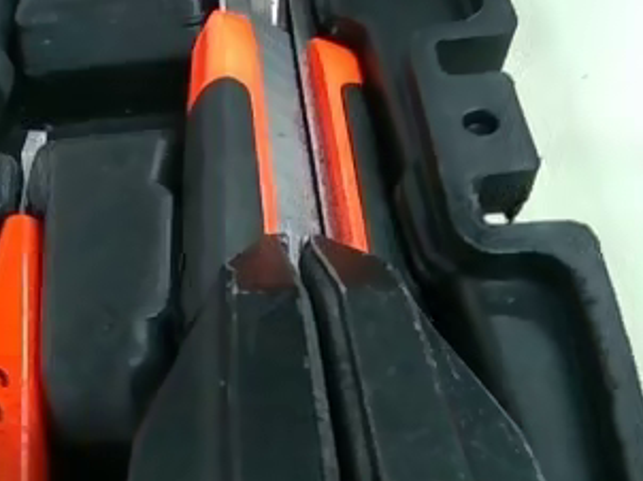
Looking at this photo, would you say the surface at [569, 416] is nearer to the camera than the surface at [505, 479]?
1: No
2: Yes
1
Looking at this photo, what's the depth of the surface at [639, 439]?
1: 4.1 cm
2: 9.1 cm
2
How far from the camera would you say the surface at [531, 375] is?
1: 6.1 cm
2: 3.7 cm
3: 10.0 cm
3
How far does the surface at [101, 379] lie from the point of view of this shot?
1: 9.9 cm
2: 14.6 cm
1
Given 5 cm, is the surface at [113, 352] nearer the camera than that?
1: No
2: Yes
1
